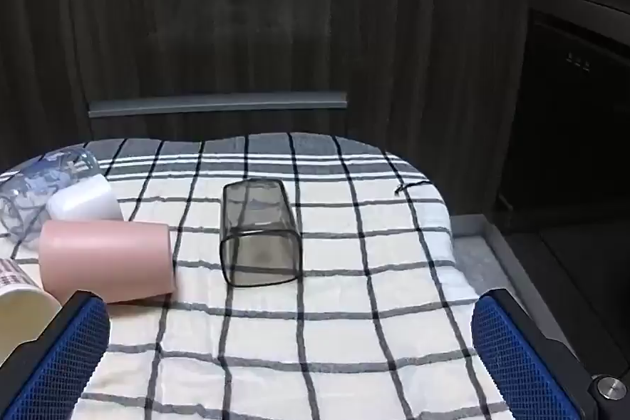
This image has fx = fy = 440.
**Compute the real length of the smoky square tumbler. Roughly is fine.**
10 centimetres

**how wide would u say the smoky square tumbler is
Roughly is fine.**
6 centimetres

